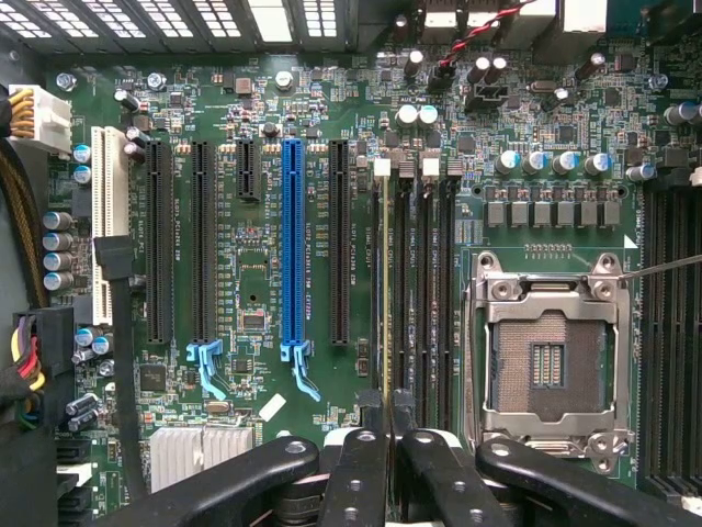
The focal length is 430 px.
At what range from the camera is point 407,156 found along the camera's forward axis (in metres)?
0.198

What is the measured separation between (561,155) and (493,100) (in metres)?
0.042

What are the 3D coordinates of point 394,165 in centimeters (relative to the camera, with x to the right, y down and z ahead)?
(2.0, -4.6, 19.2)

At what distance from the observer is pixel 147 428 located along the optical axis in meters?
0.202

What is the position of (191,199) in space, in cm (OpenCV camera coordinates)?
(-7.2, -3.2, 19.6)

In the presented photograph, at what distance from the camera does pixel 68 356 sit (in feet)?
0.634

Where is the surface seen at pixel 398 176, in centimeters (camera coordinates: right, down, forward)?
(2.0, -3.9, 18.1)

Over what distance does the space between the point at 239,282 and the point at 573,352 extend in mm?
157

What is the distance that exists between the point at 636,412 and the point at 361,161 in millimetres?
174

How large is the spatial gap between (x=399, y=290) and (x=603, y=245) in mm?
97

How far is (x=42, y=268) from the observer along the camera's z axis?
0.195 m

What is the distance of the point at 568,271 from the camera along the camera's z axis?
0.199 m

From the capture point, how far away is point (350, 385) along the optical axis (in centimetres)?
20.1

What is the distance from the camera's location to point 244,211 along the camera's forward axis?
0.200 metres

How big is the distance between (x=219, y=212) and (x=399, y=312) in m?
0.095

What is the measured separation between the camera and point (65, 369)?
7.48 inches

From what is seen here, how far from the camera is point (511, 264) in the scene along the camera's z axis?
19.9 centimetres

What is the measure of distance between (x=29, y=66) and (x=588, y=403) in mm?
299
